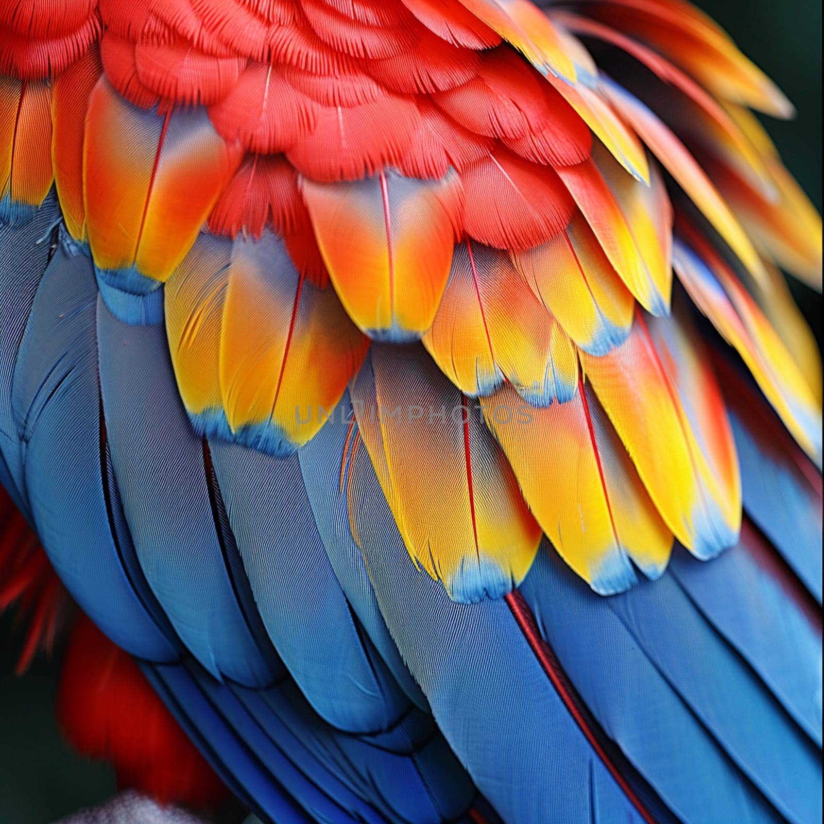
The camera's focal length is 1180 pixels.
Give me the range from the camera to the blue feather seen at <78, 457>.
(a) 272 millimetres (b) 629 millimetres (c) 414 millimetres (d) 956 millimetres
a
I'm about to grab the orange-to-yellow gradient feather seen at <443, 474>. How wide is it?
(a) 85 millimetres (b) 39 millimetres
b
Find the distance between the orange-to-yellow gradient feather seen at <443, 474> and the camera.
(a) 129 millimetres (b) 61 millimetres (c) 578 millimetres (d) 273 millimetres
d
